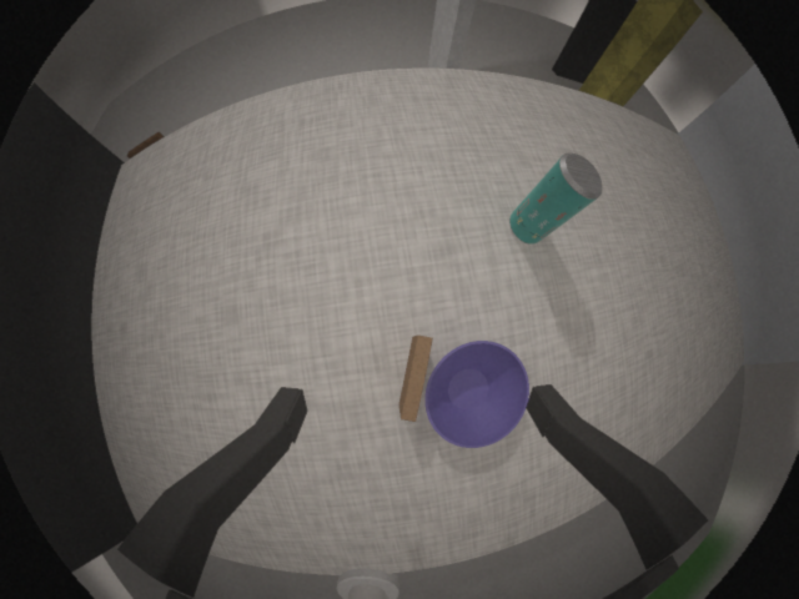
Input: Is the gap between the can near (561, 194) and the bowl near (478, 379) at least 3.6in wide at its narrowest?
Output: yes
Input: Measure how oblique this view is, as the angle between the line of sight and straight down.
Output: approximately 9 deg
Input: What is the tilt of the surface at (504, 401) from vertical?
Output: approximately 37 deg
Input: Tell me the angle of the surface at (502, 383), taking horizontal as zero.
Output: approximately 50 deg
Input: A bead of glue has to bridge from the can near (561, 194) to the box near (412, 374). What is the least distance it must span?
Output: approximately 6.9in
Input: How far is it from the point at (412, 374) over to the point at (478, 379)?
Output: approximately 4.0in
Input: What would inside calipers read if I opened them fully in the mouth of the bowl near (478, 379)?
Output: approximately 4.1in
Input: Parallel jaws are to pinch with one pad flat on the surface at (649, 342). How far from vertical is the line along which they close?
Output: approximately 0 deg
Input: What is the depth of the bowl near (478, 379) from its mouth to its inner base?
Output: approximately 1.6in
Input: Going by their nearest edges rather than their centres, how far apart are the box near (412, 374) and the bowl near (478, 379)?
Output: approximately 0.2in
